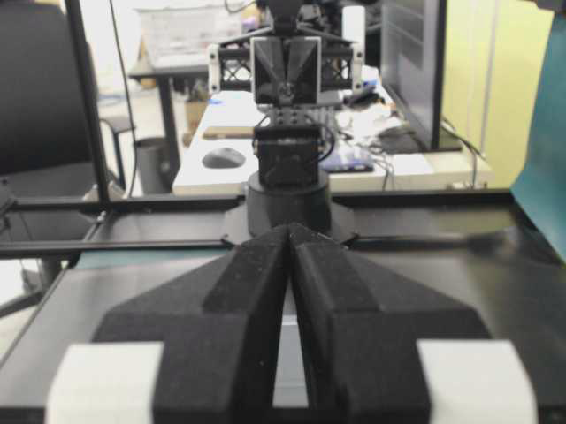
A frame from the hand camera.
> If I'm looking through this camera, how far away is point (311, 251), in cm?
12.4
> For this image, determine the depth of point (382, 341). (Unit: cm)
8.0
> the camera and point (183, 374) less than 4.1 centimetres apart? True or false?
false
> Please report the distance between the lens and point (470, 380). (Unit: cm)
7.3
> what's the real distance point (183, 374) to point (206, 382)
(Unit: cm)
0.3
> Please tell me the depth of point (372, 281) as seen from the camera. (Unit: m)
0.101
